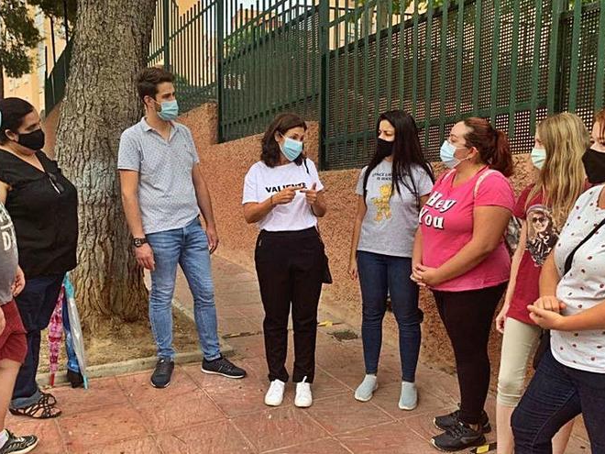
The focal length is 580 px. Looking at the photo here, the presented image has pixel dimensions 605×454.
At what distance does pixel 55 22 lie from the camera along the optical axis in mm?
14541

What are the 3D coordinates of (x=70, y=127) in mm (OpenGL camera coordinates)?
(-1721, 733, -4282)

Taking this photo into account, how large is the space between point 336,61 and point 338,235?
1.56 meters

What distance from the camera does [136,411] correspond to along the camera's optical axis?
3.39m

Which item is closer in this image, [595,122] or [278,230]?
[595,122]

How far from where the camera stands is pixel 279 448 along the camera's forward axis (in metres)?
3.00

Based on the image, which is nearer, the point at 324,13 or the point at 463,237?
the point at 463,237

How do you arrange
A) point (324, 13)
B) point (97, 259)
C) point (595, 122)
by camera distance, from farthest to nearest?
point (324, 13) → point (97, 259) → point (595, 122)

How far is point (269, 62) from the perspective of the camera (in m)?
6.60

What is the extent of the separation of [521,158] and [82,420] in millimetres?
2921

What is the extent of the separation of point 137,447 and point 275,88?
440 centimetres

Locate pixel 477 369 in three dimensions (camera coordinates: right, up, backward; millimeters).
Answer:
(877, -714, -2926)

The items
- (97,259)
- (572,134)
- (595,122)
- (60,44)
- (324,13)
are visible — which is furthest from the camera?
(60,44)

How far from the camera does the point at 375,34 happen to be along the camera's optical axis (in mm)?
4722

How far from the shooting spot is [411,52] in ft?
14.2

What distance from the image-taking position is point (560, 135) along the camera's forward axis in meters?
2.42

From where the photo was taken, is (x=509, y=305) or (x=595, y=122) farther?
(x=509, y=305)

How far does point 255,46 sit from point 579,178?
5275 mm

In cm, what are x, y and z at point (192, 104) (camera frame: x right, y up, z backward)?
(-173, 192, -905)

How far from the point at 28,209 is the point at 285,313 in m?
1.55

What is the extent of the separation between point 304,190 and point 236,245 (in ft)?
14.9

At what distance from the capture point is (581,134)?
2.43 m

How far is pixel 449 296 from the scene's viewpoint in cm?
292
